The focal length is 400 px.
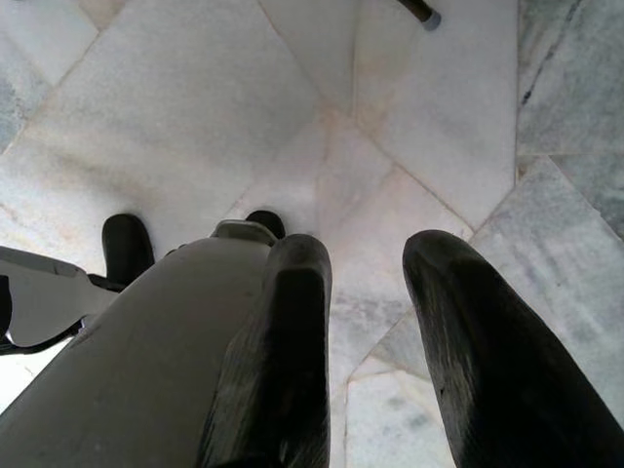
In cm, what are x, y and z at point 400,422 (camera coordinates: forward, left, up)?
(65.8, -14.7, -32.2)

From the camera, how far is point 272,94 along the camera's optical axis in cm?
60.1

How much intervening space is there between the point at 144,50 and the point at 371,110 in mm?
354

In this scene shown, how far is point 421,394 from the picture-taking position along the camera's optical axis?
653 mm

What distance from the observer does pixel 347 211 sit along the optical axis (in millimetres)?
620

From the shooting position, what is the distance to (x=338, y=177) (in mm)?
615

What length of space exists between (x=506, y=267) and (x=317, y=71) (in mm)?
432

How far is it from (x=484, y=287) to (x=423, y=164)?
1.892 ft

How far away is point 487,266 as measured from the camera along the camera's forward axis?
7.6cm

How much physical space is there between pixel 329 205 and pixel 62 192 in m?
0.412

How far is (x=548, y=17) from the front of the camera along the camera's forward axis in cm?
59.5

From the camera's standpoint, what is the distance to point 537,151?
618 mm

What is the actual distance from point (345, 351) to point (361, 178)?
0.280 m

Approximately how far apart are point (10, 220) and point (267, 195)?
0.401 metres

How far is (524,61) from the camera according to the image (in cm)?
60.2

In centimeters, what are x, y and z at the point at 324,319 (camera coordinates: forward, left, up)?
(6.7, -0.2, -1.5)

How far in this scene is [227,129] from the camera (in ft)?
1.982

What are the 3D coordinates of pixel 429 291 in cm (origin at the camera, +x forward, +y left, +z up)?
(8.2, -2.4, -1.3)
